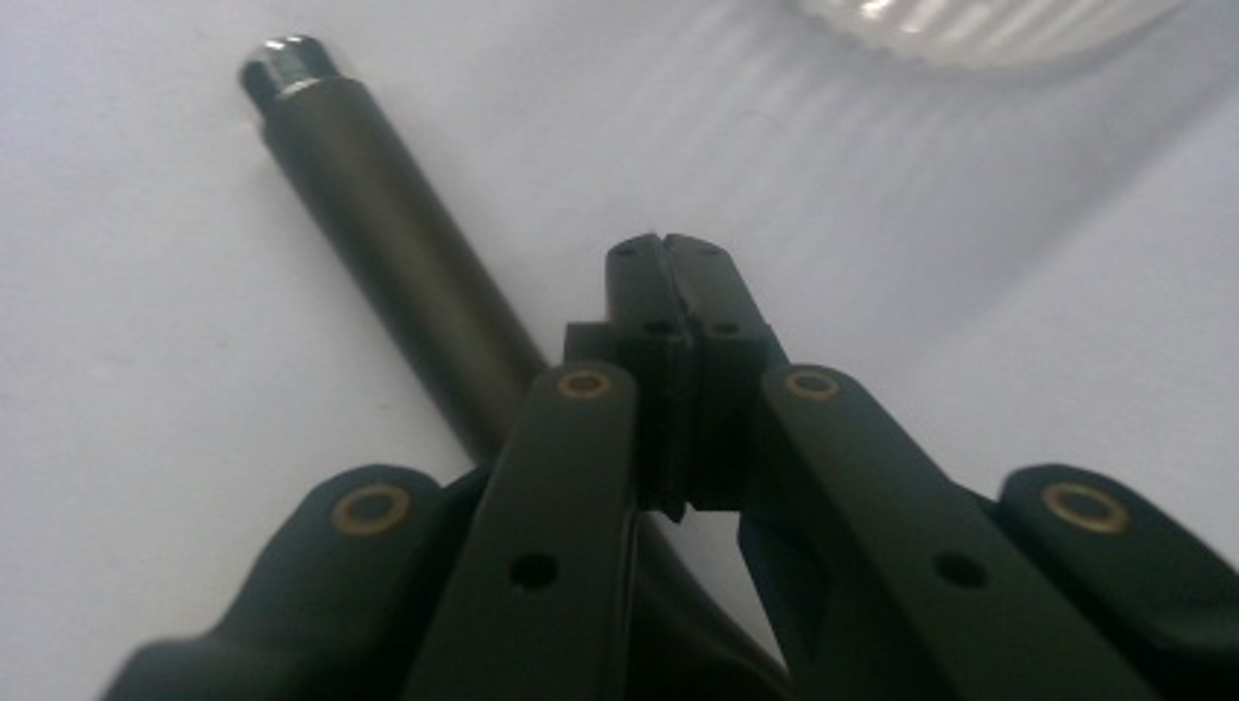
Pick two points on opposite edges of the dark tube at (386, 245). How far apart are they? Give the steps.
Physical size ≈ 1.7 cm
Edges: (350, 270), (443, 208)
Size in the image = √((443 − 350)² + (270 − 208)²) = 112 px
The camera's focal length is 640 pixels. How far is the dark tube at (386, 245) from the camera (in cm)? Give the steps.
Depth = focal length × physical size / size in the image = 640 × 1.7 / 112 = 9.7 cm
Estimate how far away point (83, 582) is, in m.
0.103
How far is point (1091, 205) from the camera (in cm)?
12.3
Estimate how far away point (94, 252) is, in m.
0.110
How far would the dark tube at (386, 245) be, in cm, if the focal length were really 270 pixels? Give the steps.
Depth = focal length × physical size / size in the image = 270 × 1.7 / 112 = 4.1 cm
